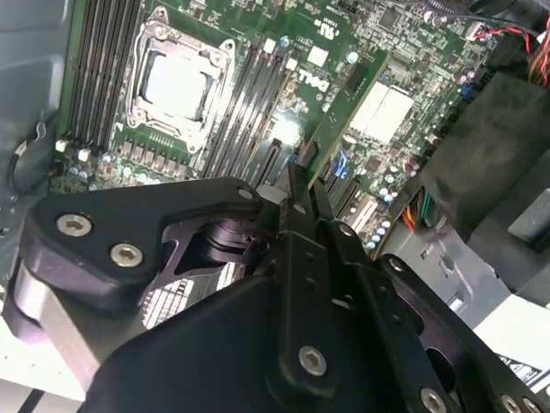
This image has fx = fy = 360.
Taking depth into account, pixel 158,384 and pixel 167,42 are 28 centimetres apart.
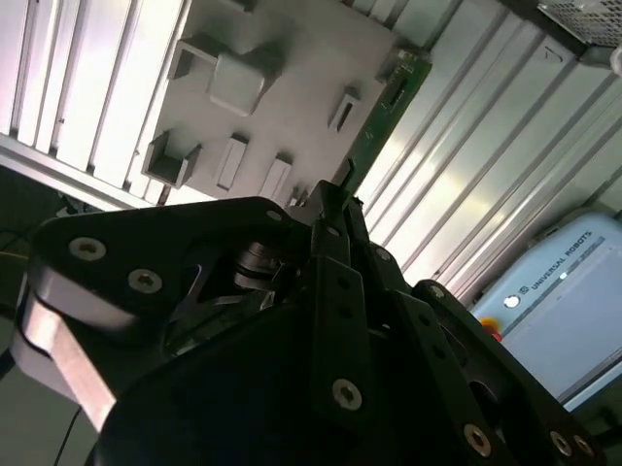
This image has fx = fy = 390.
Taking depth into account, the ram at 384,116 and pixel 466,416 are 12 centimetres apart.
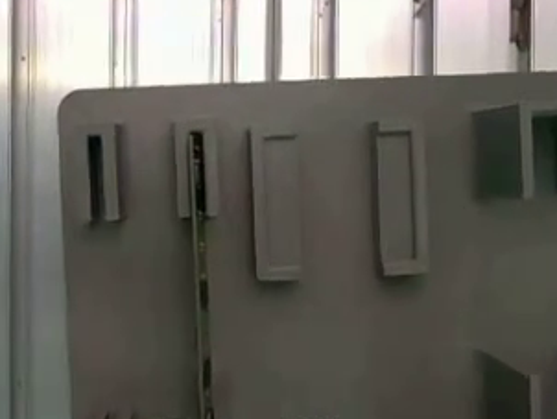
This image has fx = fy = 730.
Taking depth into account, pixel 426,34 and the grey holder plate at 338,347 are 13 centimetres apart.
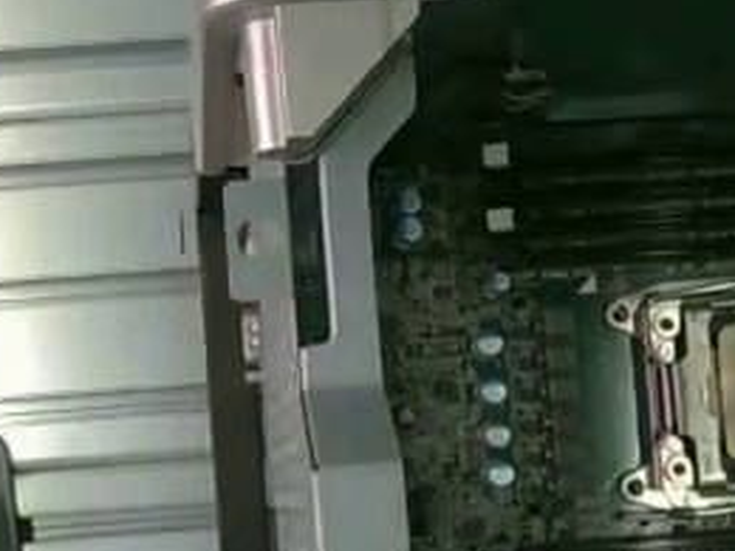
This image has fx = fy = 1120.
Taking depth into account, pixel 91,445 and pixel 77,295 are 5 centimetres apart.
